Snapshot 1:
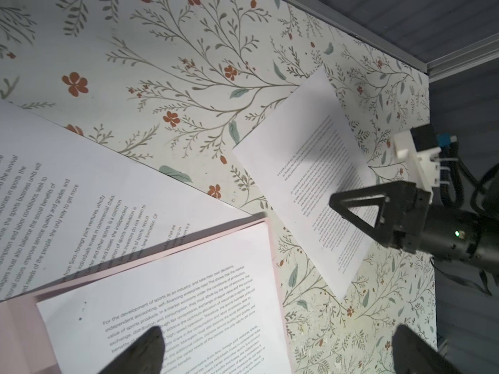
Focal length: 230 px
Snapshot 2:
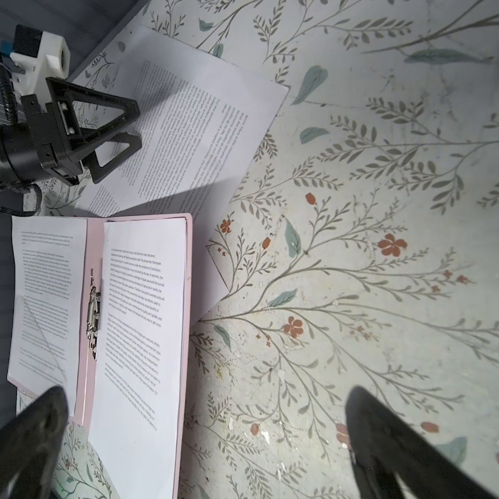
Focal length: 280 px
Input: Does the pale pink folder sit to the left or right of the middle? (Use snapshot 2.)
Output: left
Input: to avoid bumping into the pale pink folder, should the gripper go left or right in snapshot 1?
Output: right
